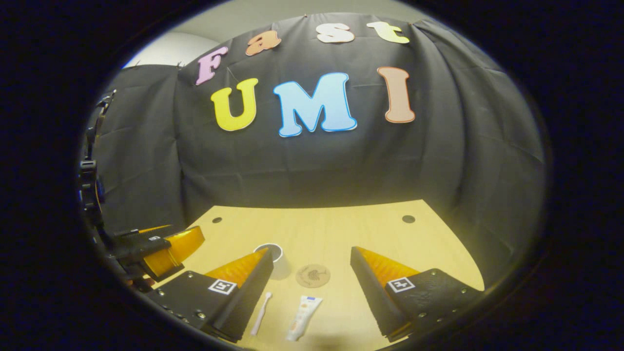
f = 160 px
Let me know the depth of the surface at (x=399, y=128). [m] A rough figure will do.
0.59 meters
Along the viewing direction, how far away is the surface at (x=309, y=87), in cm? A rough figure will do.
57 centimeters
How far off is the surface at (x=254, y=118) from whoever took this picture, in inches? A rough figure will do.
25 inches
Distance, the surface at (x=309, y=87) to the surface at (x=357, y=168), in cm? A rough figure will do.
47 centimeters
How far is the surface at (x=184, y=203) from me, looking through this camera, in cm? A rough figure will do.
79 centimeters
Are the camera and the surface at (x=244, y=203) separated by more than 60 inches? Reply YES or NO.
NO
